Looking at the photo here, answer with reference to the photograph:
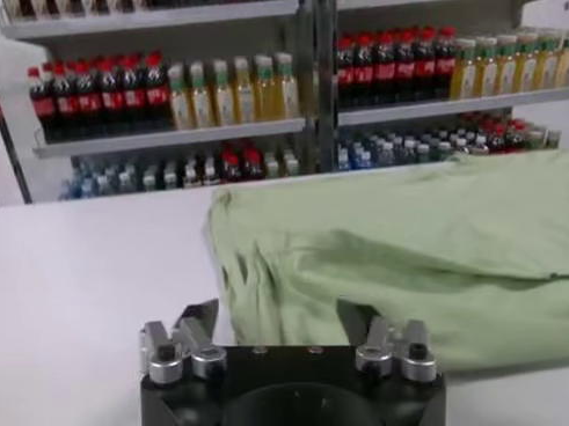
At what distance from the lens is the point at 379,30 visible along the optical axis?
59.17 inches

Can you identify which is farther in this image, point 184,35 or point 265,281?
point 184,35

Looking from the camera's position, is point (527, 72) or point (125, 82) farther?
point (527, 72)

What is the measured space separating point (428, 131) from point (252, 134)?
30.23 inches

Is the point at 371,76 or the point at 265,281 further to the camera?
the point at 371,76

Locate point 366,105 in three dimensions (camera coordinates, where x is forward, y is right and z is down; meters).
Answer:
(1.328, 0.276, -0.364)

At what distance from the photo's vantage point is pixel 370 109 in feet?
4.314

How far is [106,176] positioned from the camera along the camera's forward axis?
126.7cm

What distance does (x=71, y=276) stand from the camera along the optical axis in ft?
1.046

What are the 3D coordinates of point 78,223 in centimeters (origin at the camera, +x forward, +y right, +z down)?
(41.8, -23.6, 1.2)

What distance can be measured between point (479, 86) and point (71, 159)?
156.3cm

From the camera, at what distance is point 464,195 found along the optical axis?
449 millimetres

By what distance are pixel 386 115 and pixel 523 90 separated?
0.504m

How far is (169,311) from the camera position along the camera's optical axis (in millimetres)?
270

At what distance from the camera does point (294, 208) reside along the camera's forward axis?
0.423m

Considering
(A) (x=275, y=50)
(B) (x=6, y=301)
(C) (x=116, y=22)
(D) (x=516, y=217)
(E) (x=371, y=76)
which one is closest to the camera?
(B) (x=6, y=301)

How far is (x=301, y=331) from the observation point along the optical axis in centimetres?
25.9

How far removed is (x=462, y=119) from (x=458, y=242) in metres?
1.451

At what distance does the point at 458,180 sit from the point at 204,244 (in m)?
0.323

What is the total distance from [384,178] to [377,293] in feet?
0.779

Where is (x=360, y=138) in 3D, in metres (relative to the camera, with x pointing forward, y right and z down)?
(1.543, 0.298, -0.295)

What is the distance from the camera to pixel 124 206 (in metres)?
0.459

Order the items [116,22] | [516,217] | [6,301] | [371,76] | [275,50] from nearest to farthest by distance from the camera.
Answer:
[6,301], [516,217], [116,22], [371,76], [275,50]
